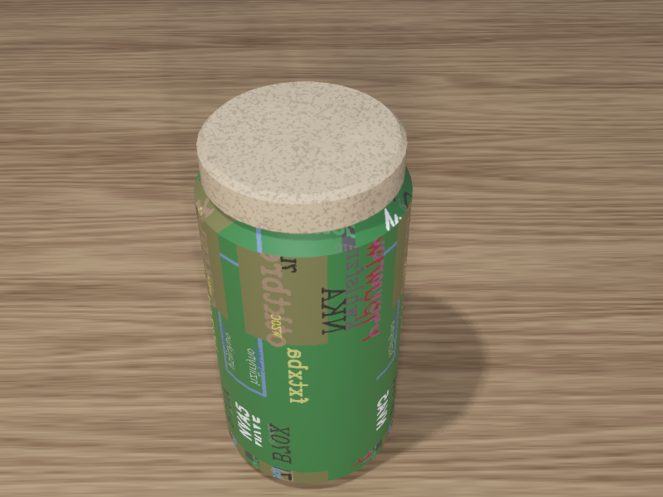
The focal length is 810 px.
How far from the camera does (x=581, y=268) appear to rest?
0.423 m

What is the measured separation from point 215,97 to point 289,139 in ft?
1.020

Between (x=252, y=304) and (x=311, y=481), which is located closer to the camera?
(x=252, y=304)

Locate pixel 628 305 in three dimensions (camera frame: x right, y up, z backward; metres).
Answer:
(0.148, -0.028, -0.404)

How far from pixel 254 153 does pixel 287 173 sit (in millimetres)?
14

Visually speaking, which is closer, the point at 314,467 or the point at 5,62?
the point at 314,467

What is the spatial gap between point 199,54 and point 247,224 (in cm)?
37.8

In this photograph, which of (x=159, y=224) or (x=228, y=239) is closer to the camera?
(x=228, y=239)

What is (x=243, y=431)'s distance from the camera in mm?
317

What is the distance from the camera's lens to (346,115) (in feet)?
0.858

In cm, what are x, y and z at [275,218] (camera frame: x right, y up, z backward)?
(-1.6, 0.9, -23.6)

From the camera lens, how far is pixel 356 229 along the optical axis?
0.804 ft

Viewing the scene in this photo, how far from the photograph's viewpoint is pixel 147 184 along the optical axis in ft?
1.564

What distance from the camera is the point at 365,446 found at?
0.320m

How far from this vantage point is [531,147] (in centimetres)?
50.4

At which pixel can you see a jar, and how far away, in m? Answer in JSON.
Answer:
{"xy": [305, 272], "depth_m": 0.245}

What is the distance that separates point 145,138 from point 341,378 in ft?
0.927

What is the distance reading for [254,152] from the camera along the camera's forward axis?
9.70 inches
